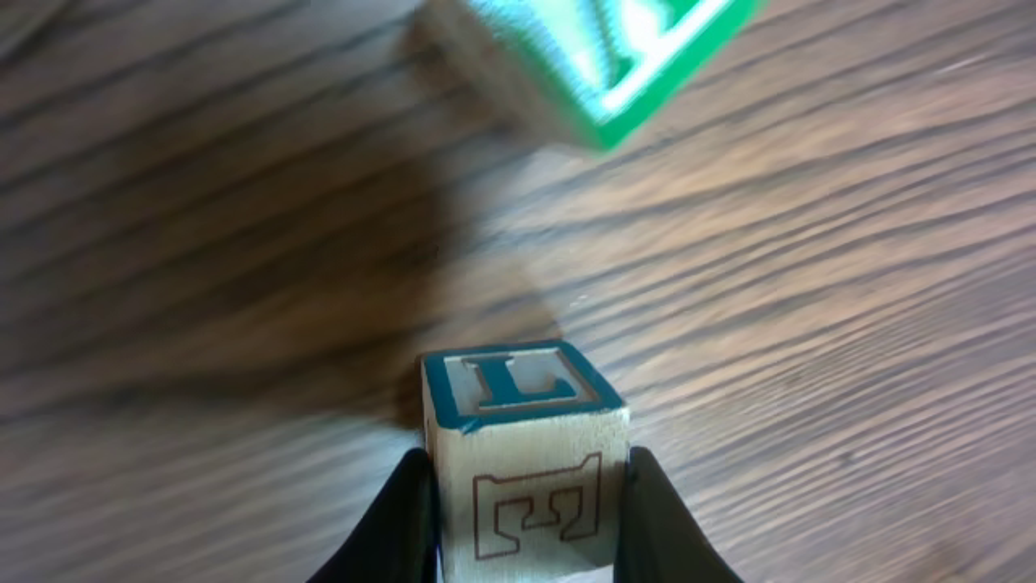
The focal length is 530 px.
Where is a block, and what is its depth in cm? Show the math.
Pixel: (526, 415)
Edge pixels: (435, 471), (627, 453)
Size in pixels = √((627 − 435)² + (471 − 453)²) = 193 px
Physical size ≈ 2.9 cm
Distance from the camera = focal length × physical size ÷ size in pixels = 530 × 2.9 ÷ 193 = 8.0 cm
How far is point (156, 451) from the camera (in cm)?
9.5
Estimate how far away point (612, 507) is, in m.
0.071
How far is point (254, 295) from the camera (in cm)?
9.1
